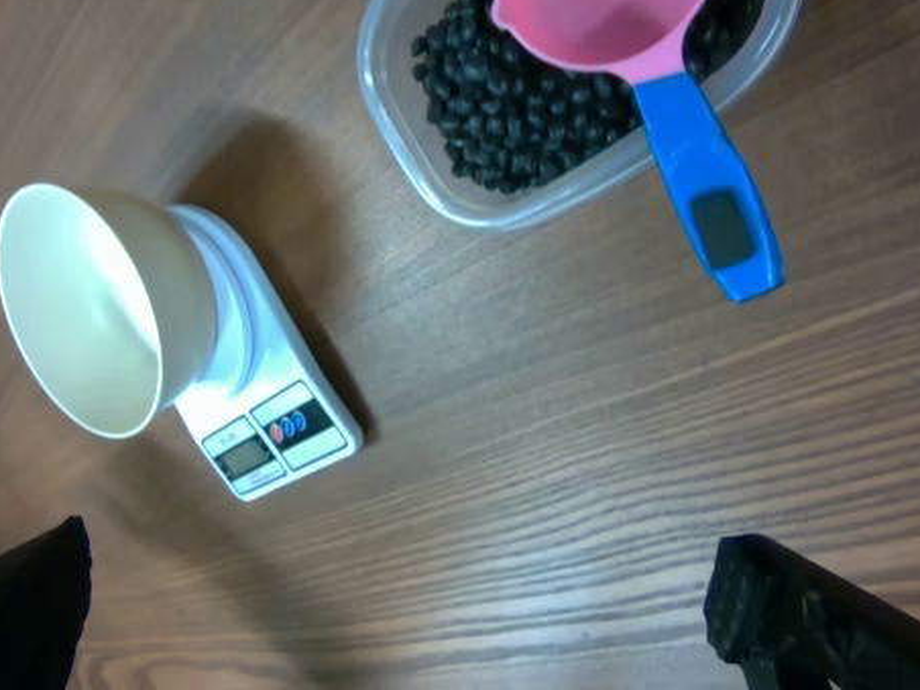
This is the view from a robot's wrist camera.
<question>With the picture turned half a revolution, where would the gripper lie relative to the blue handle, left or right?</question>
<answer>Right.</answer>
<question>After turning this image 90 degrees to the right, is the white bowl located at (x=102, y=275) in the top or bottom half?</question>
<answer>Top.</answer>
